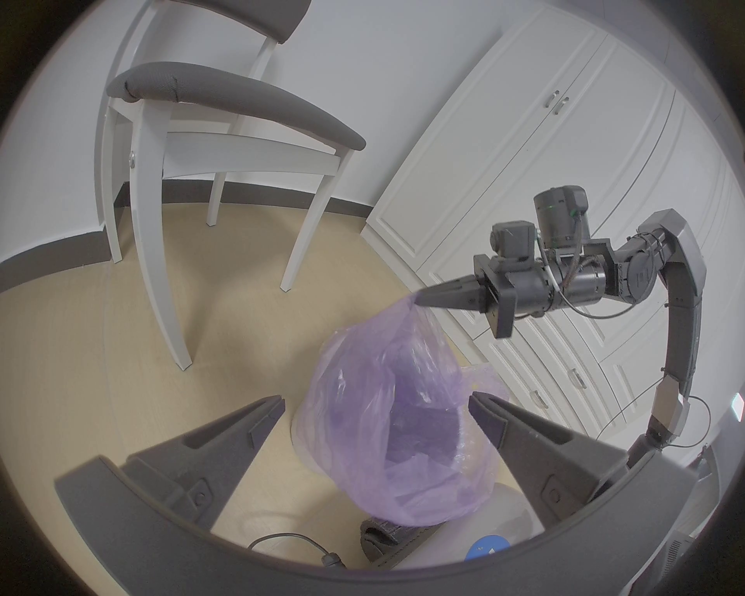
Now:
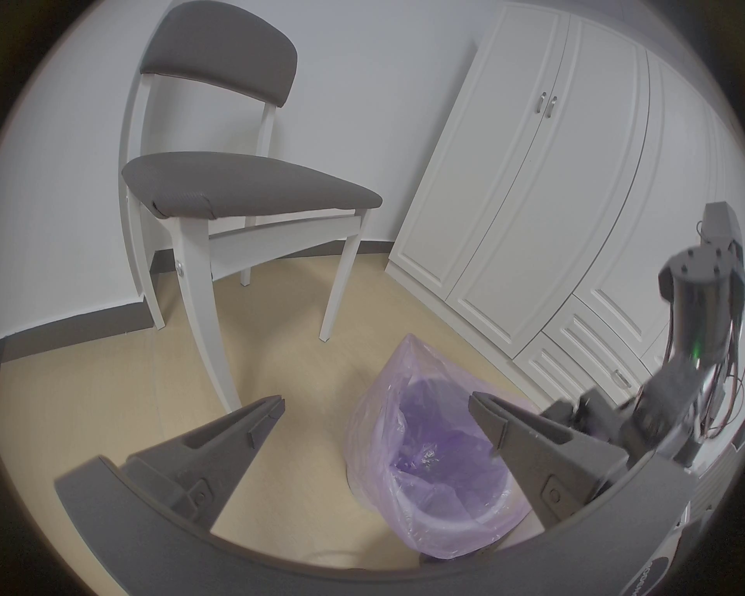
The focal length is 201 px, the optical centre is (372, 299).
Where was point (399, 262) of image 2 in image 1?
[376, 227]
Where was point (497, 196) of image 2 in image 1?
[487, 177]
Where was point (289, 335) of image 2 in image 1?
[249, 281]
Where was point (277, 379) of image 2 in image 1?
[229, 324]
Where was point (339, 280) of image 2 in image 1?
[308, 225]
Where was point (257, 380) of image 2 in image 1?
[208, 322]
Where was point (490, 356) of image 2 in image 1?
[451, 334]
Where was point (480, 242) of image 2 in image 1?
[460, 219]
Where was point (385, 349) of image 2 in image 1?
[347, 308]
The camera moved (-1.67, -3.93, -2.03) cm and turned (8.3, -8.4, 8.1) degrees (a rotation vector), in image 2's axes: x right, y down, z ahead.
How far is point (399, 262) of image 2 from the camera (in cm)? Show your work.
In image 1: (376, 227)
Lens distortion: small
Corrected for the turn = (376, 227) rotated by (-8.3, 8.4, -8.1) degrees = (397, 256)
Disparity in y = 256 - 262 = -6 px, too small to triangulate
Estimated depth ~ 106.1 cm
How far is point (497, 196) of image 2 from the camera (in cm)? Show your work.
In image 1: (487, 177)
Lens distortion: too large to triangulate
Estimated depth ~ 66.0 cm
